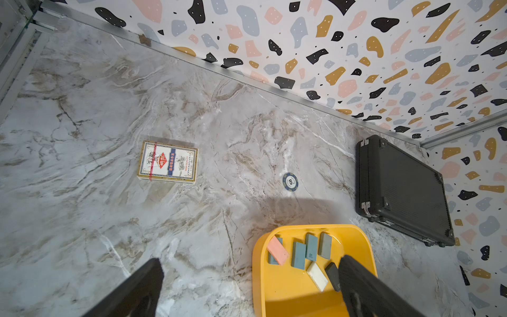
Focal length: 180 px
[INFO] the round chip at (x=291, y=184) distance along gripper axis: 27.5cm
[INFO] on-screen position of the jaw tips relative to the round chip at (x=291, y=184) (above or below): below
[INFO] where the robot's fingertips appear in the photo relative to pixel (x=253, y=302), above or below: above
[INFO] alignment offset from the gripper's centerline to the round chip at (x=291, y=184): right 9.1cm, then down 12.8cm
